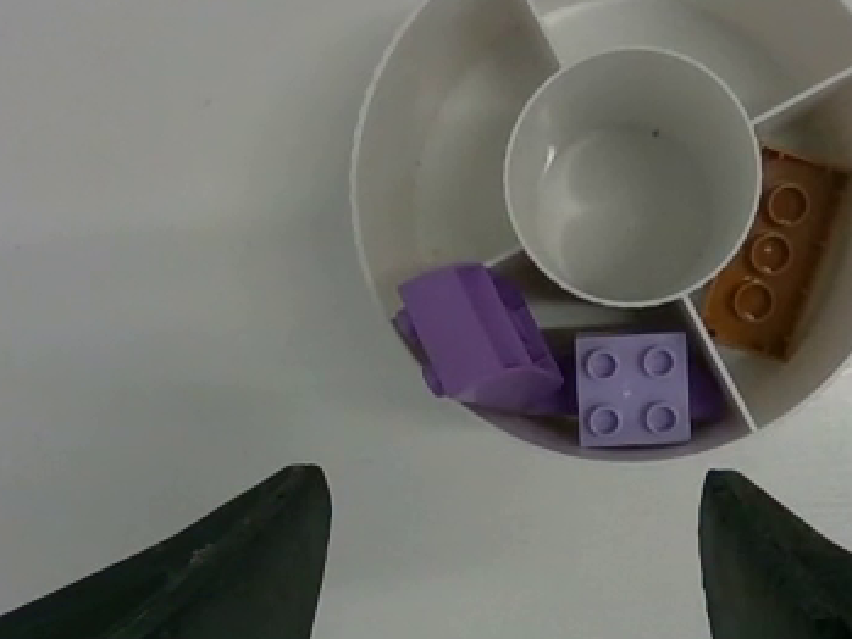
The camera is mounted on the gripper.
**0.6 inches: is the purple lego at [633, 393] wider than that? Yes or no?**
yes

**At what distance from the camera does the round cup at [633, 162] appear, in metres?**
0.315 metres

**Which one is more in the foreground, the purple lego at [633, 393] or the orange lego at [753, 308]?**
the purple lego

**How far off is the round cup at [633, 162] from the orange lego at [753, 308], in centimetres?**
6.3 centimetres

